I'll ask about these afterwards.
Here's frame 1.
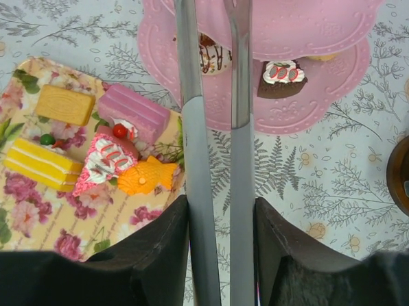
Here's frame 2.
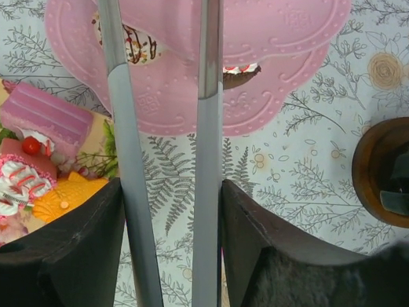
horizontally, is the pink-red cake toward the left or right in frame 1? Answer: left
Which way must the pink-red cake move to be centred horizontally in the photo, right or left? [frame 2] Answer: right
